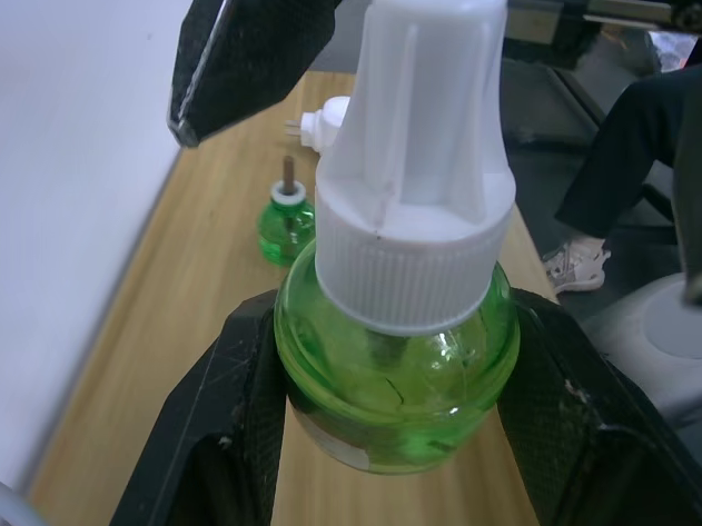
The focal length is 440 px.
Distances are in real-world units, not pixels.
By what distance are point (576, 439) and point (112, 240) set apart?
28.7 centimetres

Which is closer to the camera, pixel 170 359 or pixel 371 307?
pixel 371 307

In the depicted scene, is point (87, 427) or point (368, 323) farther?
point (87, 427)

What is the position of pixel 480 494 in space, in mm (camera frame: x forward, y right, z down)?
(205, 61, 110)

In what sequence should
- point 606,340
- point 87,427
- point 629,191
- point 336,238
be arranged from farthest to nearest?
point 629,191, point 606,340, point 87,427, point 336,238

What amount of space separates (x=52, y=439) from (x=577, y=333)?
249 mm

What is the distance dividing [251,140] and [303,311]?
34.9cm

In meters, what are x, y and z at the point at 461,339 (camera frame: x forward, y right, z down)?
(0.066, 0.017, 0.012)

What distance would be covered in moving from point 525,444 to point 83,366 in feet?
0.833

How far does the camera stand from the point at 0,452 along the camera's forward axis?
0.623 feet

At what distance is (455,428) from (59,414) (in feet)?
0.777

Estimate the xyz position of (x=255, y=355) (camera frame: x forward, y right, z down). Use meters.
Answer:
(0.066, -0.014, 0.014)

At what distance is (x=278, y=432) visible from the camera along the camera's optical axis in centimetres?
7.2

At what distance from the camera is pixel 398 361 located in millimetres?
64

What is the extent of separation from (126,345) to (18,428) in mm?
62

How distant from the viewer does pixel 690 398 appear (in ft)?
0.949

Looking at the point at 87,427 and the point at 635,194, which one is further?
the point at 635,194

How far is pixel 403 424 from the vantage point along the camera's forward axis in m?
0.066

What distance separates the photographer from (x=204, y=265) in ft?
0.949

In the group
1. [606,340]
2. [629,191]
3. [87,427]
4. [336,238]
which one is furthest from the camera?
[629,191]

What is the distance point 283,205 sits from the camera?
26.2 cm

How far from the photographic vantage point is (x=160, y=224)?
1.030 feet

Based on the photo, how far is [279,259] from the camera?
0.284m
